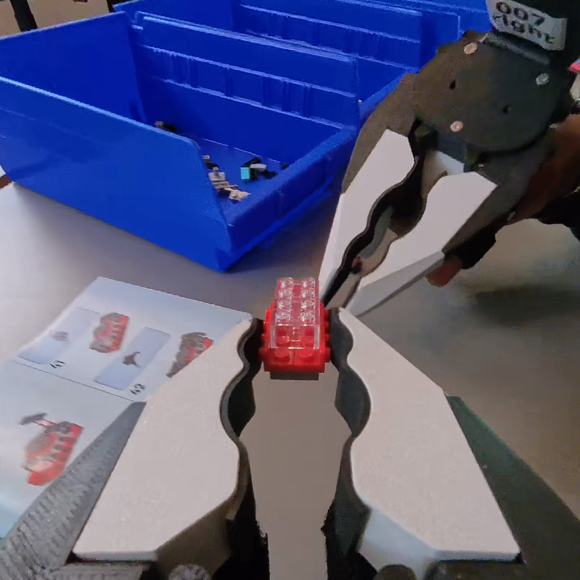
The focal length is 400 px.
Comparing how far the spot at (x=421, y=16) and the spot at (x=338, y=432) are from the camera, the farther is the spot at (x=421, y=16).
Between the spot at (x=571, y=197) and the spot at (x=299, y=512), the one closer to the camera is the spot at (x=299, y=512).
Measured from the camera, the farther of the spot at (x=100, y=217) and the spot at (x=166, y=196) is the spot at (x=100, y=217).
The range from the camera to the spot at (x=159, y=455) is 75 mm.
